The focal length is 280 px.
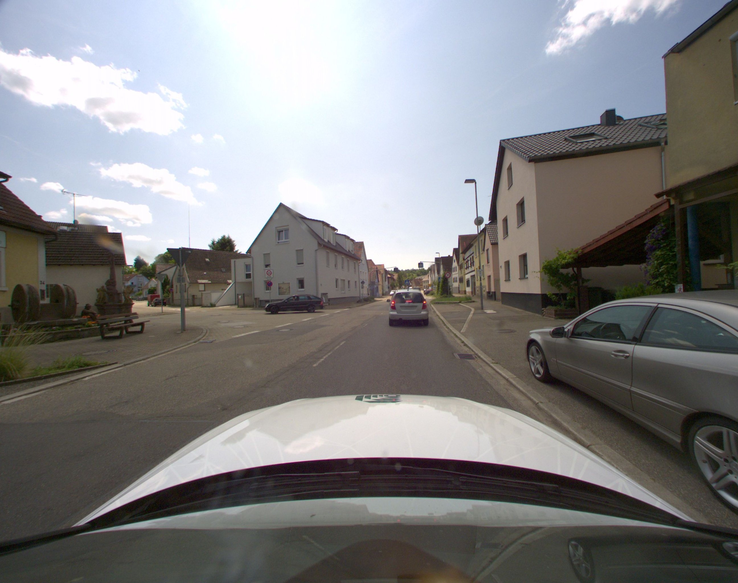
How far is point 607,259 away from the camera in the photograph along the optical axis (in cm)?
1061

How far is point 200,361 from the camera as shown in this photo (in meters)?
6.17

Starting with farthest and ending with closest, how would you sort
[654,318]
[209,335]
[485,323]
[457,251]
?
[457,251] → [485,323] → [209,335] → [654,318]

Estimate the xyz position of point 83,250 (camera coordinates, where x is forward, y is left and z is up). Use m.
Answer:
(21.75, 22.90, 3.02)

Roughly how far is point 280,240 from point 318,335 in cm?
2432

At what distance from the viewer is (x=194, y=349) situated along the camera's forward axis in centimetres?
763

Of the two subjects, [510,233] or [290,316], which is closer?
[510,233]

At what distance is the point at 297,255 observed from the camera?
29.8 m

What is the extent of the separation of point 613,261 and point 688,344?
11.0 meters

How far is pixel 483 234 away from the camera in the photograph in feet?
98.3

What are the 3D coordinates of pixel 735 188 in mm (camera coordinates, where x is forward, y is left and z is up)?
(5482, -7171, 1977)

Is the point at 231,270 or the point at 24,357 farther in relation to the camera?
the point at 231,270

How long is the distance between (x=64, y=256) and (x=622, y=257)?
34.5 metres

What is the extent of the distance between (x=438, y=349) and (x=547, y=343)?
3.39 metres

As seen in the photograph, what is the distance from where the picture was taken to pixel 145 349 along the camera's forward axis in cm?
754

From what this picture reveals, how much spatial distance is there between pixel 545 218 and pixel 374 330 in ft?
29.1

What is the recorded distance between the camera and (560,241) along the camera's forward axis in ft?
39.3

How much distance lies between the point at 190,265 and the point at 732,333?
53.6m

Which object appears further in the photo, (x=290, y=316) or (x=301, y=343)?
(x=290, y=316)

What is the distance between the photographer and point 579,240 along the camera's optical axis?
11798mm

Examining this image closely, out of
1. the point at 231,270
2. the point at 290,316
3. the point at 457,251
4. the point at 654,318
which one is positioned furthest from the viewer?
the point at 457,251

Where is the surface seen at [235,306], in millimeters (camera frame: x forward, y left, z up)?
(37162, 18702, -2179)

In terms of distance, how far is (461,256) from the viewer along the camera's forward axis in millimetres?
53468
